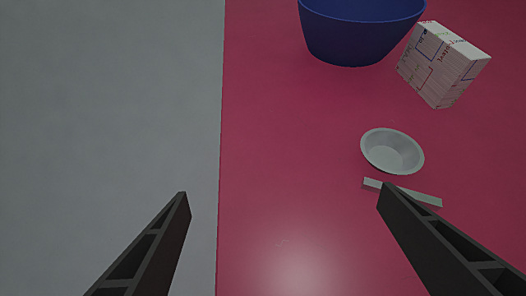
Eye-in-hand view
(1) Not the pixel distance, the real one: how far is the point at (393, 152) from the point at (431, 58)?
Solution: 13 centimetres
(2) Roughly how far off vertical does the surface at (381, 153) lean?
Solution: 90°
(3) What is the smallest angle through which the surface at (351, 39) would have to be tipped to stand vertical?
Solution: 16°
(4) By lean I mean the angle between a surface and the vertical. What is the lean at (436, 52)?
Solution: 0°
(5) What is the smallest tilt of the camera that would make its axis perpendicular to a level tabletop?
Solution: 39°
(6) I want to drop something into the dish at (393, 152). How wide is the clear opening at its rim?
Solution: 5 centimetres
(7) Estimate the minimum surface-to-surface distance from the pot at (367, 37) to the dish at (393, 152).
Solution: 13 centimetres
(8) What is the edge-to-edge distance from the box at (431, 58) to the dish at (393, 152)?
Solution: 8 centimetres
